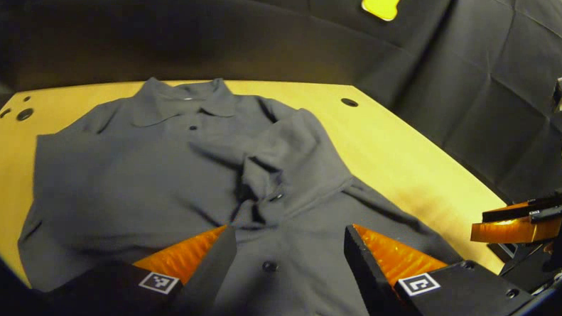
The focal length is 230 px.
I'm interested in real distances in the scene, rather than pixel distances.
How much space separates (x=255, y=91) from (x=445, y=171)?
1.713ft

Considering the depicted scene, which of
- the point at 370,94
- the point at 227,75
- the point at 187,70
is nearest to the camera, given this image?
the point at 187,70

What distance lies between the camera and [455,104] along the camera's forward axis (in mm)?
543

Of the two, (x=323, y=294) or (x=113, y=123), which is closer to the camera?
(x=323, y=294)

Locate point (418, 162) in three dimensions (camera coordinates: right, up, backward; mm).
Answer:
(312, -22, -451)

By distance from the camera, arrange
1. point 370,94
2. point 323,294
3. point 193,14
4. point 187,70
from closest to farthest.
point 323,294, point 193,14, point 187,70, point 370,94

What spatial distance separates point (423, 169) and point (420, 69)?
0.458 meters

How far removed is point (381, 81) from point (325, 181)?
62.5 centimetres

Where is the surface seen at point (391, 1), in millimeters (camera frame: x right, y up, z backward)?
(308, 480, -429)

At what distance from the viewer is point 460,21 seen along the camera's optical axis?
43.3cm

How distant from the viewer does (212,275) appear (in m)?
0.098

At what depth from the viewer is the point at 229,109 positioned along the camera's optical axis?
419 millimetres

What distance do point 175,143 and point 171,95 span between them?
7.53 inches

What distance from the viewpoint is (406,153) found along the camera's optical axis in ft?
1.546

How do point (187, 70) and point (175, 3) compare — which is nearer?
point (175, 3)

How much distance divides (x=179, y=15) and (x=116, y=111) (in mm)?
247

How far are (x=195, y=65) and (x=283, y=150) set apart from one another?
0.352 meters

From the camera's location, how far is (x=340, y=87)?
0.675 m

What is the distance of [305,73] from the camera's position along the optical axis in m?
0.605

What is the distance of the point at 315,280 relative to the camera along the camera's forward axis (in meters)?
0.187

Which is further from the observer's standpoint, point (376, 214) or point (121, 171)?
point (376, 214)

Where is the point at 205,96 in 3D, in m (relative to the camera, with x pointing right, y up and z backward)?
(-0.158, 0.139, -0.437)

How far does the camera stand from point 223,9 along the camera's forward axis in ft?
1.169
